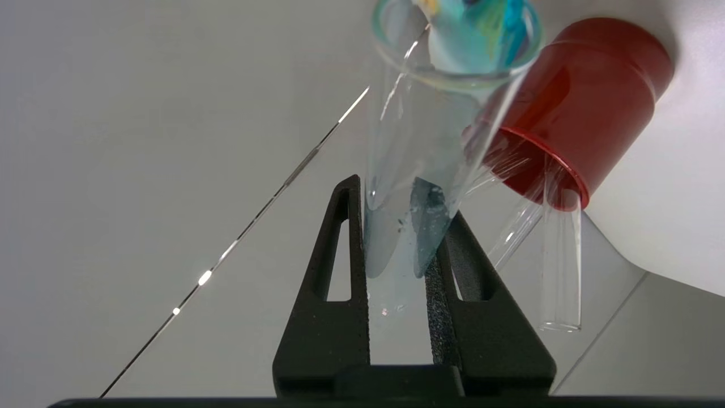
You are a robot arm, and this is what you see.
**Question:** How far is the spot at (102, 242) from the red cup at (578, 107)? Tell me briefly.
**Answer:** I'd say 36 cm.

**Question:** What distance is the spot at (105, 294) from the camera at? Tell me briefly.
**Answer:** Roughly 31 cm.

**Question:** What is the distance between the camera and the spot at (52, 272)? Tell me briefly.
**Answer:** Depth: 30 cm.

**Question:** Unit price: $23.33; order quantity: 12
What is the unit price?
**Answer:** The unit price is $23.33.

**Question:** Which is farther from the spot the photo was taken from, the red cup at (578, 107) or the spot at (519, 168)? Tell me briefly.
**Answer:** It would be the spot at (519, 168).

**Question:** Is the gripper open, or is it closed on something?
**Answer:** Closed on a clear tube

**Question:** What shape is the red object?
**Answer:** Roughly cylindrical

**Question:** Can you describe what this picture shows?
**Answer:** A black gripper holds a clear, glass-like tube over a pale surface, next to a red cup lying on its side with clear tubes sticking out of it.

